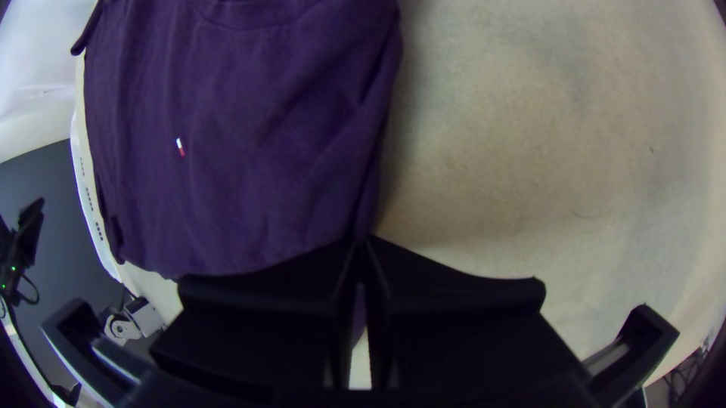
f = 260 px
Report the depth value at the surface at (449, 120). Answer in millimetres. 89
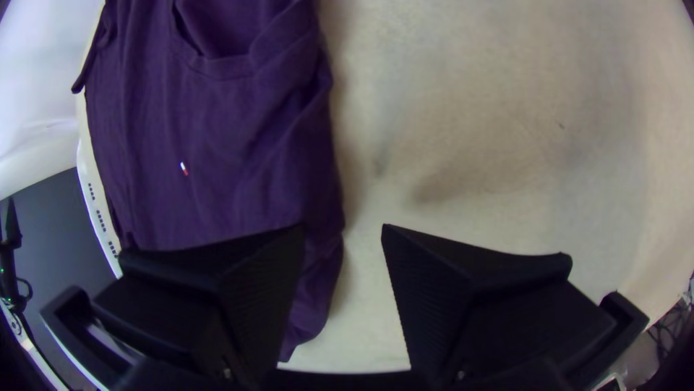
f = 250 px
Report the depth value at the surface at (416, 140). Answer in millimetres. 115
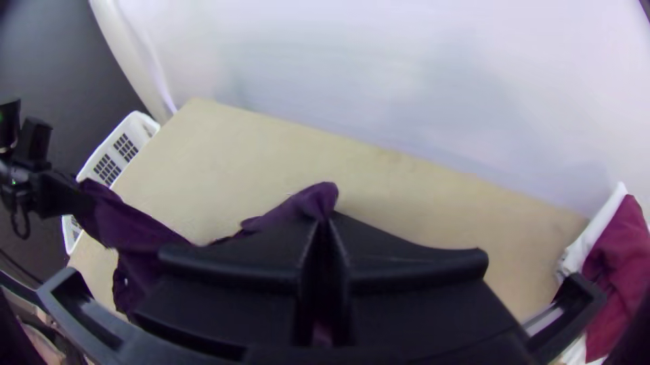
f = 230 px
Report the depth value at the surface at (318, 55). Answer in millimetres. 387
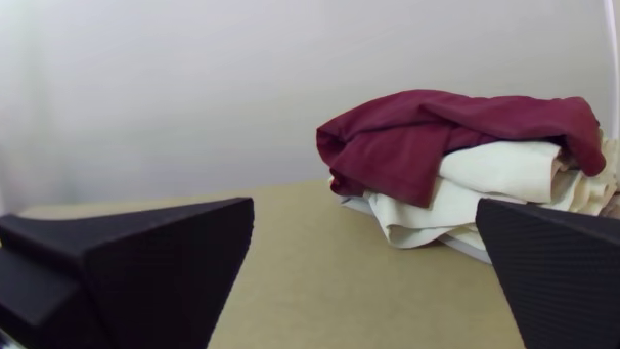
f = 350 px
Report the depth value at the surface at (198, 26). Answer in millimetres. 604
